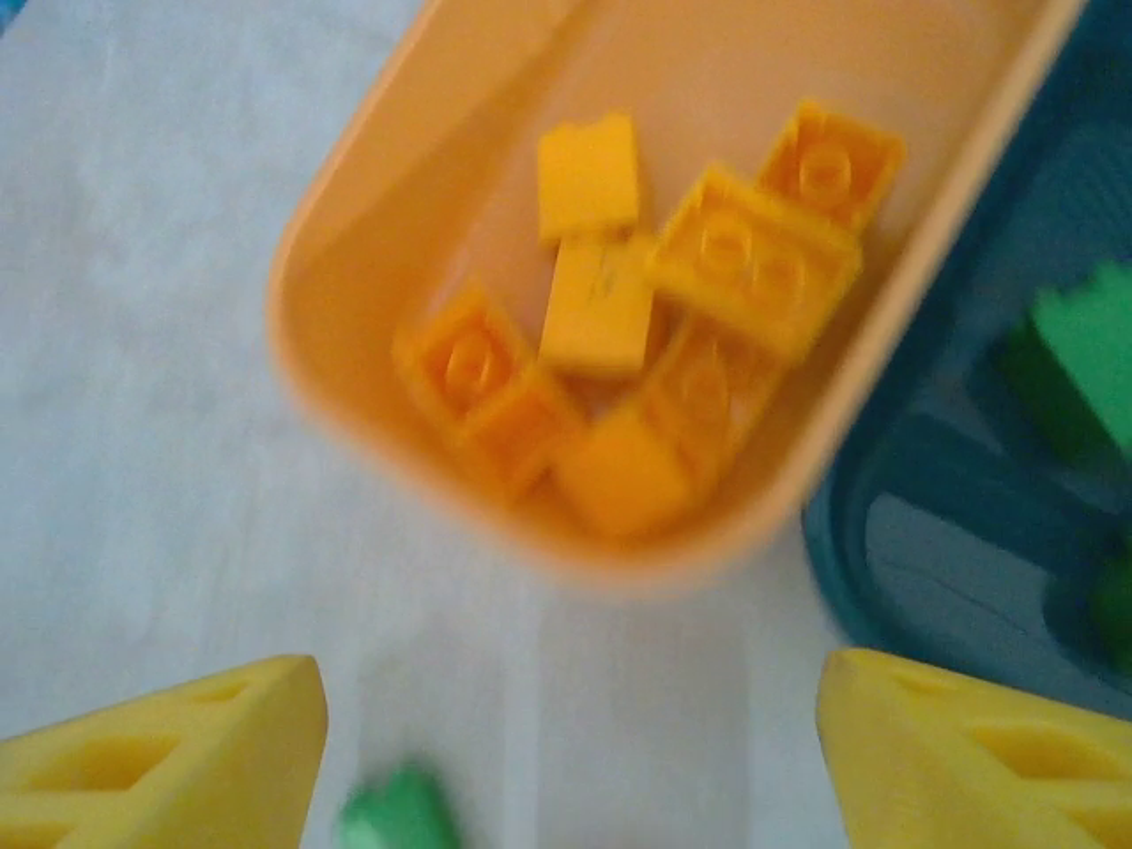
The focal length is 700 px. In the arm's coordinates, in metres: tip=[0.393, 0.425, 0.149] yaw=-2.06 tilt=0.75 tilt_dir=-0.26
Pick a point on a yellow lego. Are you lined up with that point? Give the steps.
Yellow lego: pixel (745, 257)
Spot straight below the gripper: (660, 648)
Gap right in the picture ≈ 0.032 m
Gap up in the picture ≈ 0.101 m
Picture right, in the arm's axes = (cos(yaw), sin(yaw)) = (cos(-2.06), sin(-2.06)) = (-0.470, -0.883)
Picture up, in the arm's axes = (-sin(yaw), cos(yaw)) = (0.883, -0.470)
Move = gap right × picture right + gap up × picture up = 0.032 × (-0.470, -0.883) + 0.101 × (0.883, -0.470) = (0.074, -0.076) m
Goal = tip + move = (0.393, 0.425) + (0.074, -0.076) = (0.467, 0.349) m
Length of the move = √(0.074² + (-0.076)²) = 0.106 m
Lined up (within 0.02 m)? 0.106 ≥ 0.02, so no
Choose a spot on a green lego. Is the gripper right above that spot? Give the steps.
Green lego: pixel (1067, 361)
Spot straight below the gripper: (660, 648)
Gap right in the picture ≈ 0.110 m
Gap up in the picture ≈ 0.070 m
Picture right, in the arm's axes = (cos(yaw), sin(yaw)) = (cos(-2.06), sin(-2.06)) = (-0.470, -0.883)
Picture up, in the arm's axes = (-sin(yaw), cos(yaw)) = (0.883, -0.470)
Move = gap right × picture right + gap up × picture up = 0.110 × (-0.470, -0.883) + 0.070 × (0.883, -0.470) = (0.010, -0.130) m
Goal = tip + move = (0.393, 0.425) + (0.010, -0.130) = (0.403, 0.295) m
Length of the move = √(0.010² + (-0.130)²) = 0.130 m
Lined up (within 0.02 m)? 0.130 ≥ 0.02, so no
